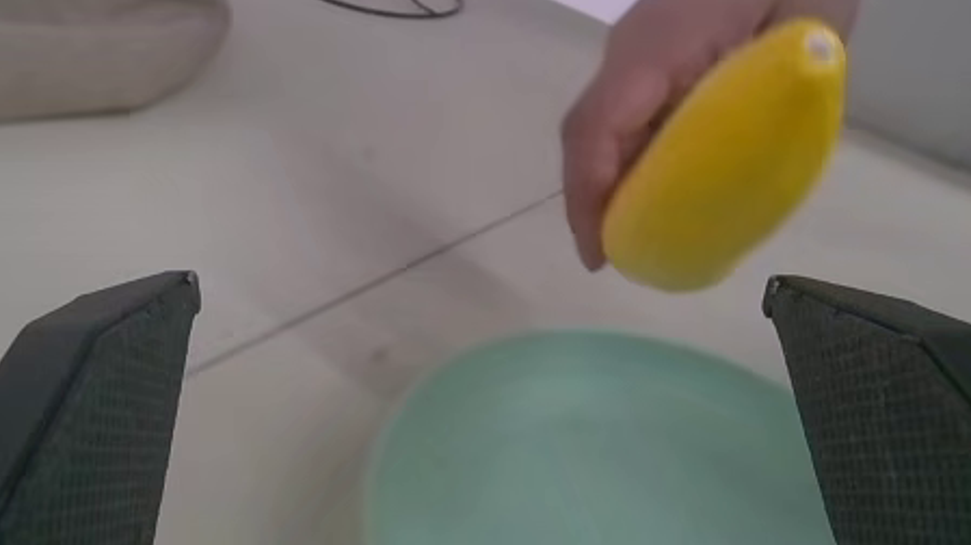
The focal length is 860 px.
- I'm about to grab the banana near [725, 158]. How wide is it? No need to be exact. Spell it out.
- thirty-nine millimetres
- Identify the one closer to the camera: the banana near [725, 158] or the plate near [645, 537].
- the banana
